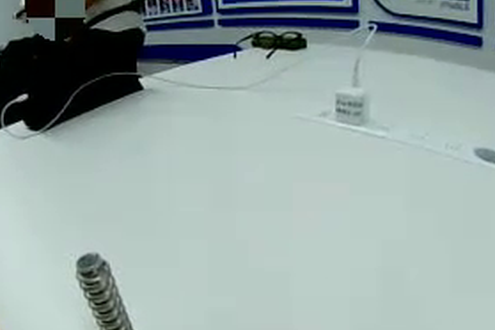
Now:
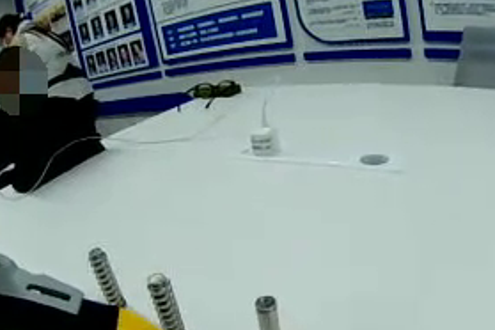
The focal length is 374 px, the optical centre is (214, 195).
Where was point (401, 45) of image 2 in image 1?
[474, 31]
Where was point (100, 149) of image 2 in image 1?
[136, 89]
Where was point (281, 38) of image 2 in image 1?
[346, 2]
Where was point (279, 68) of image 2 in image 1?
[341, 33]
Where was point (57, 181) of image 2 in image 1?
[78, 120]
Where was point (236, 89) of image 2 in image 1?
[302, 44]
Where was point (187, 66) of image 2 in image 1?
[242, 18]
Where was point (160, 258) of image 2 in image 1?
[201, 261]
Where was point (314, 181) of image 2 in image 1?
[424, 172]
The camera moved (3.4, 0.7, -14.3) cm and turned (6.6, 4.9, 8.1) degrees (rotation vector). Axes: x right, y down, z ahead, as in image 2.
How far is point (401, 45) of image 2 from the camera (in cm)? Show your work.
Same point in image 1: (474, 31)
Lens distortion: too large to triangulate
Estimated depth ≈ 181.9 cm
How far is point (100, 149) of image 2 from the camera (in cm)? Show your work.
Same point in image 1: (136, 89)
Lens distortion: small
Corrected for the turn = (136, 89) rotated by (-6.6, -4.9, -8.1) degrees = (93, 146)
Shift in x = 93 - 100 = -7 px, too small to triangulate
Estimated depth ≈ 83.1 cm
